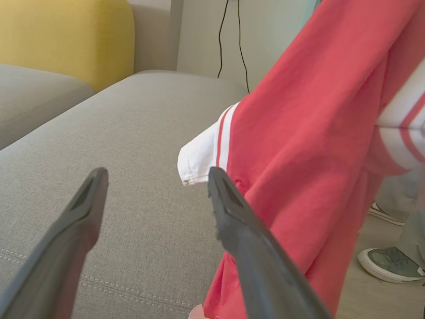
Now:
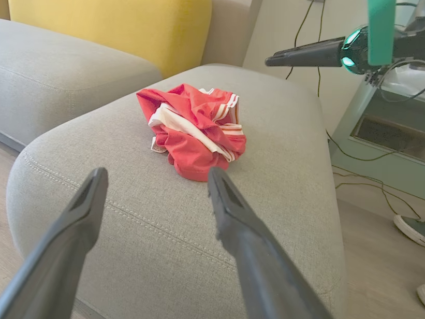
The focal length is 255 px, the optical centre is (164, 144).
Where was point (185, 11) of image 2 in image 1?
[105, 23]
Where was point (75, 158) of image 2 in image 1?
out of view
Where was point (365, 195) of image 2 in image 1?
hidden
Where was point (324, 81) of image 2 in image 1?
[253, 72]
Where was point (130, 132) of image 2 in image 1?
[40, 169]
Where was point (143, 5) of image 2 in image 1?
[60, 22]
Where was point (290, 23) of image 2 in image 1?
[213, 22]
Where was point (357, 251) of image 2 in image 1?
hidden
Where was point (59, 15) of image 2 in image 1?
out of view
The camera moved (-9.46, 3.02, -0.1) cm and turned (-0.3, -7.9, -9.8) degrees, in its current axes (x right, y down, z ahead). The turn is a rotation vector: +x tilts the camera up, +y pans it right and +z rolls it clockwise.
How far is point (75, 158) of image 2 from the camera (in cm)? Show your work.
Same point in image 1: out of view, so can't triangulate
Estimated depth ≈ 40.9 cm
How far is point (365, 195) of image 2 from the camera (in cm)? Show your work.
Same point in image 1: hidden, so can't triangulate
Estimated depth ≈ 110.2 cm
